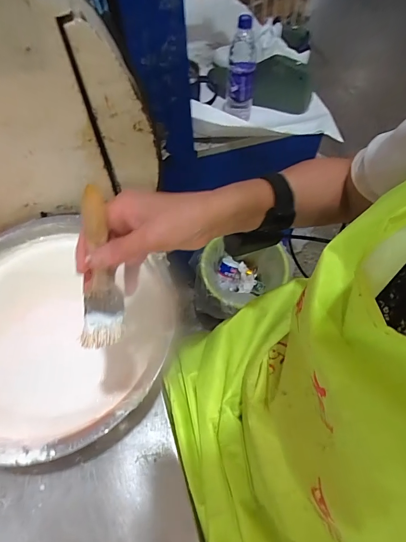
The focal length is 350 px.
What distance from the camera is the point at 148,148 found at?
514 millimetres

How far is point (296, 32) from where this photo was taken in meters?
0.90

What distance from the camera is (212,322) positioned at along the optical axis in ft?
3.88

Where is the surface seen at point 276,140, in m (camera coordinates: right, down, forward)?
(0.179, -0.318, 0.847)

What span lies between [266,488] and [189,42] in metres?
1.11

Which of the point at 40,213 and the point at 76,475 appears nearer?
the point at 76,475

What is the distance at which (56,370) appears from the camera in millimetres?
475

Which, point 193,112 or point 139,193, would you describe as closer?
point 139,193

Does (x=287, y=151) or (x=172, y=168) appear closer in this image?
(x=172, y=168)

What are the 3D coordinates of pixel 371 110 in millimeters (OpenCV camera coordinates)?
(758, -721, 1559)

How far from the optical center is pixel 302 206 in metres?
0.37

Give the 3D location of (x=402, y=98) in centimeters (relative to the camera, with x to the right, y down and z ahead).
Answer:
(88.7, -76.3, 153.9)

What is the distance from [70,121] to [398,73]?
1526 mm

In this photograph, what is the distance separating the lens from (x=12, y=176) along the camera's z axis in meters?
0.49

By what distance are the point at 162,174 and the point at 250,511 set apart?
676mm

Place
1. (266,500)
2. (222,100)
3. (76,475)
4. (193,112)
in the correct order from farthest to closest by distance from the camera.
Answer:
1. (222,100)
2. (193,112)
3. (76,475)
4. (266,500)

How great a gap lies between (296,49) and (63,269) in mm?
833

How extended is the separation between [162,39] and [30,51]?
280mm

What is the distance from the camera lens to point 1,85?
15.07 inches

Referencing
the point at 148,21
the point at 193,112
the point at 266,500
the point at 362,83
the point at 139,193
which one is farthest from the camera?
the point at 362,83

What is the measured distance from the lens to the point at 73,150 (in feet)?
1.58

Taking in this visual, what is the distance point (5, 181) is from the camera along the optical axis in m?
0.49

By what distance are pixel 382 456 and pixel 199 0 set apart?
1.29 m
